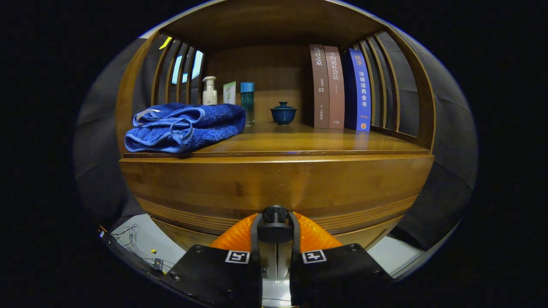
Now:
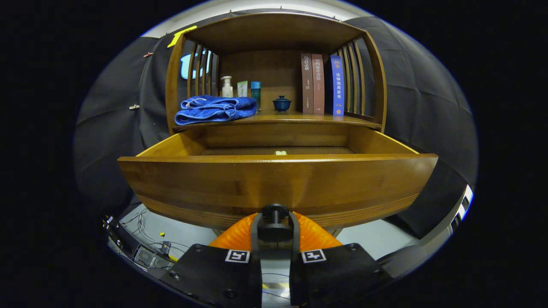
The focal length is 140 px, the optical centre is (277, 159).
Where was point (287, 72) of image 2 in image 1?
[289, 71]
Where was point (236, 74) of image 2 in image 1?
[224, 75]
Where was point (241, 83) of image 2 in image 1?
[228, 85]
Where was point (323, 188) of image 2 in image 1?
moved
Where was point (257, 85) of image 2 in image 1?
[248, 88]
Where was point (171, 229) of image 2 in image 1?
[162, 247]
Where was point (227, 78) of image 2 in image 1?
[210, 78]
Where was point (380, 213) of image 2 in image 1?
moved
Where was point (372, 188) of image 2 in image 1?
moved
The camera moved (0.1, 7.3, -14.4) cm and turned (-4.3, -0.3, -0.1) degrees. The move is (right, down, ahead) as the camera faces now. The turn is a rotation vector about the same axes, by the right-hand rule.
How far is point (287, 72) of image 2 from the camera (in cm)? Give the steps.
Match in image 1: (289, 71)
Lens distortion: too large to triangulate
Depth by eye ≈ 49.6 cm
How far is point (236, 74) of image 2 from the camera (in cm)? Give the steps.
Match in image 1: (224, 75)
Lens distortion: too large to triangulate
Depth by eye ≈ 49.7 cm
